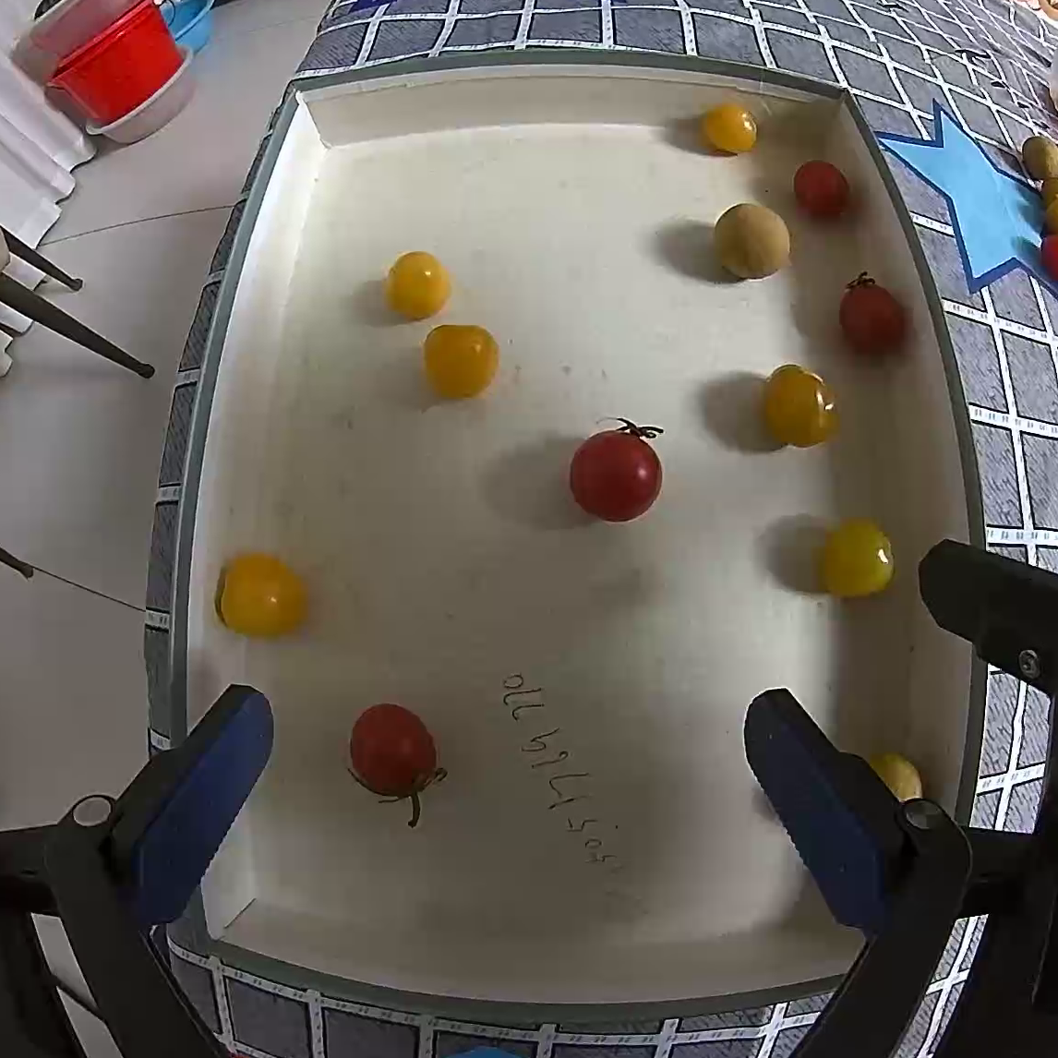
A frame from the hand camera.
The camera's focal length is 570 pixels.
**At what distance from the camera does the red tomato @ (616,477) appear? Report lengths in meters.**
0.134 meters.

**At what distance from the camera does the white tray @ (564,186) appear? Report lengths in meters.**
0.174 meters.

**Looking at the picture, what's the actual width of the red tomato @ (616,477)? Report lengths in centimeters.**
Around 2.3 centimeters across.

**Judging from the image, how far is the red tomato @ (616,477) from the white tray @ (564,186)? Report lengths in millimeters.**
I get 115 millimeters.

